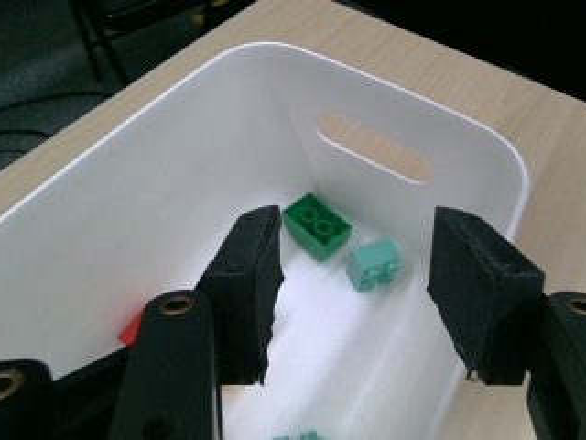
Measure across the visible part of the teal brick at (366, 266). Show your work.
True size ≈ 3.9 cm
Endpoints: (349, 274), (398, 254)
Apparent size = √((398 − 349)² + (274 − 254)²) = 53 px
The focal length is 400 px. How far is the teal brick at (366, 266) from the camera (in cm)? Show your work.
Depth = focal length × true size ÷ apparent size = 400 × 3.9 ÷ 53 = 29.4 cm
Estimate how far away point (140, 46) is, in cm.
147.9
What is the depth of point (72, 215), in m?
0.190
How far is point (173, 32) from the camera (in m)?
1.533
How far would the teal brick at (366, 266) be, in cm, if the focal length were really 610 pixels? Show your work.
Depth = focal length × true size ÷ apparent size = 610 × 3.9 ÷ 53 = 44.9 cm
